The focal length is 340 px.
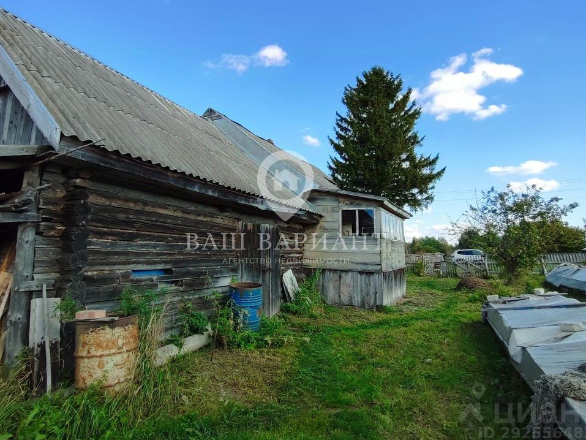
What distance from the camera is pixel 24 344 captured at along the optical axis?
360 cm

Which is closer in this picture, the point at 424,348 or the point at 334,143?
the point at 424,348

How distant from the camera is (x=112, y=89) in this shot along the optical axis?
6.76m

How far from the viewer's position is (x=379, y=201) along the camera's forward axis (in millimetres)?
10068

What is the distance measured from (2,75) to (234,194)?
3682mm

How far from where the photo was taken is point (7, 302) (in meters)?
3.69

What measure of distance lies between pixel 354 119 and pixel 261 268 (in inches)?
643

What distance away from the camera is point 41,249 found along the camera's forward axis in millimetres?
3913

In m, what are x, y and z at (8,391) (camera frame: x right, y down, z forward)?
(-2.76, 1.66, 3.27)

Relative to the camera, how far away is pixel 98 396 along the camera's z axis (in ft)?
10.9

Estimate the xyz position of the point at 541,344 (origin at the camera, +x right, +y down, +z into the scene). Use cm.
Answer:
(283, 141, 396)

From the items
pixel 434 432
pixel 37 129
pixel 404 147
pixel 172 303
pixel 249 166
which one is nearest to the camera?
pixel 434 432

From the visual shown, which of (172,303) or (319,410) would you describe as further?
(172,303)

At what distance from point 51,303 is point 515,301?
817cm

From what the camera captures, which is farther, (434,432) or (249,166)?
(249,166)

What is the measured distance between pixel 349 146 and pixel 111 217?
18.1 meters

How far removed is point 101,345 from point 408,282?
641 inches

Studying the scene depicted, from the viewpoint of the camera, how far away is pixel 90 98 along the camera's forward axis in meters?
5.29

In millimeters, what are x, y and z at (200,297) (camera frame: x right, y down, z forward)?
(-1676, 1388, 6097)

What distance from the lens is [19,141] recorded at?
443cm

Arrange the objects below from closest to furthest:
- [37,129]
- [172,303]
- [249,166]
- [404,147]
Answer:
[37,129] → [172,303] → [249,166] → [404,147]

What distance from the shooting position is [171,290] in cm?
544

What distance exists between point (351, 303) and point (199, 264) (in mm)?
5659
